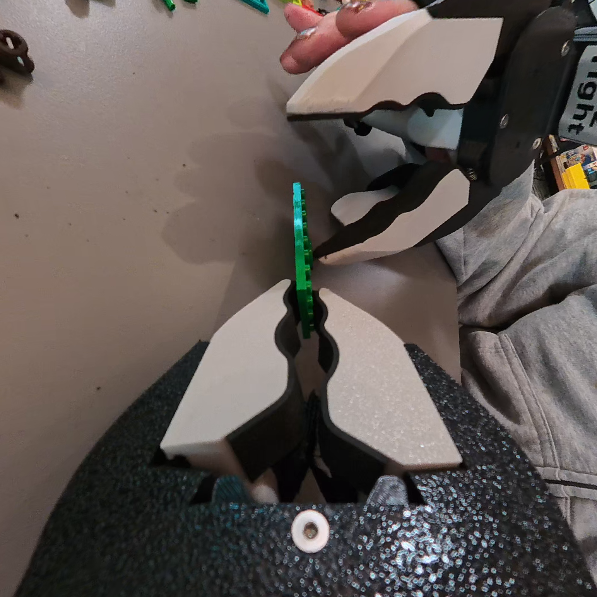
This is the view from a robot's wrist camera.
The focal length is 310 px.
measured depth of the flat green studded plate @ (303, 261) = 11.4 cm
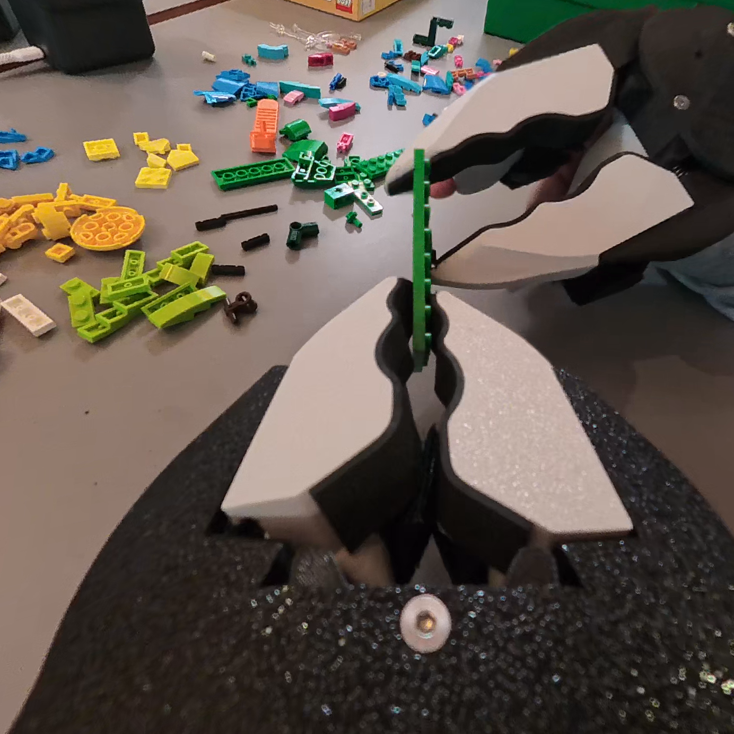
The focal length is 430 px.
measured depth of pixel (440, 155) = 13.2 cm
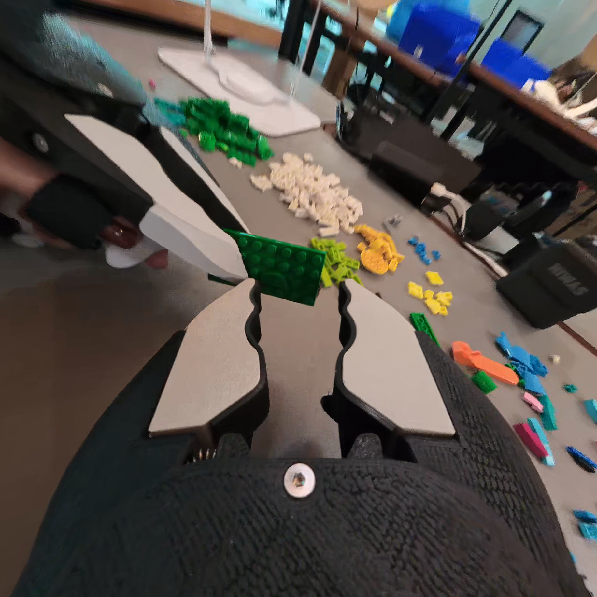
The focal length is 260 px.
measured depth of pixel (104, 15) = 40.2 cm
